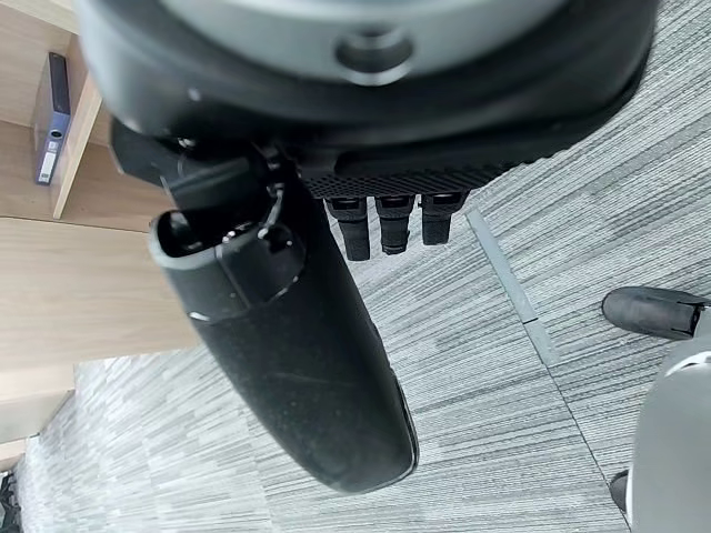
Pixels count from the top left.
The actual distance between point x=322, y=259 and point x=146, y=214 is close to 51.0 inches.
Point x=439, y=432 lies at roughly 27.1 inches from the camera.
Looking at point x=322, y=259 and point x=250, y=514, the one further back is point x=250, y=514.
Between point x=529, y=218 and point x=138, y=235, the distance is 45.0 inches.
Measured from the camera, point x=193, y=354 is 56.7 inches away.
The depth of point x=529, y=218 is 22.7 inches.
